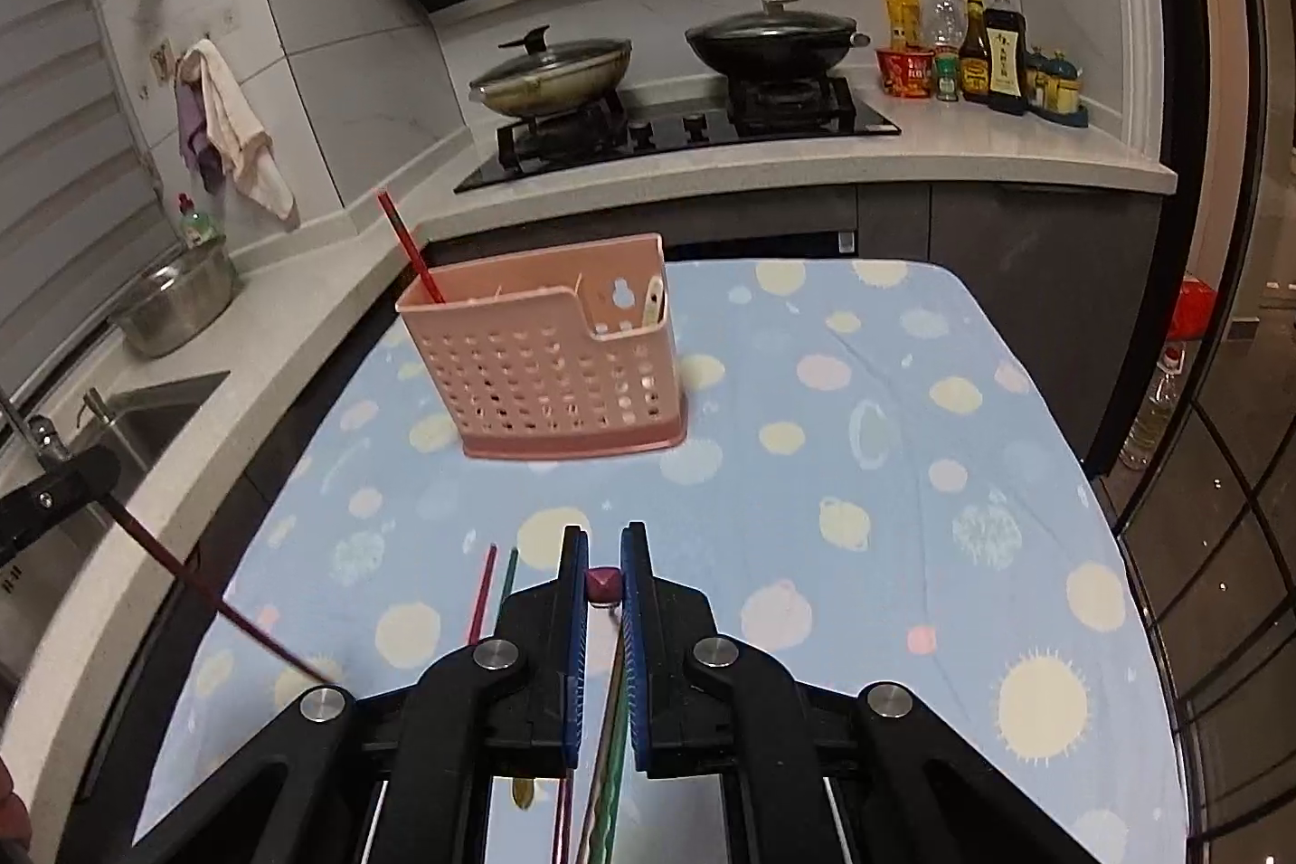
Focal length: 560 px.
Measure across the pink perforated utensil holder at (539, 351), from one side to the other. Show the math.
True span: about 15.9 cm
Edges: (526, 252), (555, 459)
Apparent span = sqrt((555 - 526)^2 + (459 - 252)^2) = 209 px
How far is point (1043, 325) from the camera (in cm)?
77.1
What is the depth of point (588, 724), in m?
0.269
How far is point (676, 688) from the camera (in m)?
0.076
